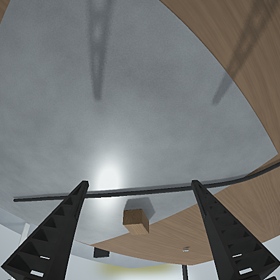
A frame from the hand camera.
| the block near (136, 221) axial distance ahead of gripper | 4.1 centimetres |
